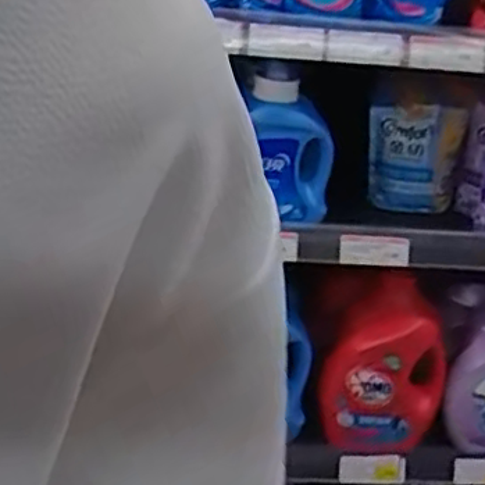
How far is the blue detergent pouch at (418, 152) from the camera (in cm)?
116.3
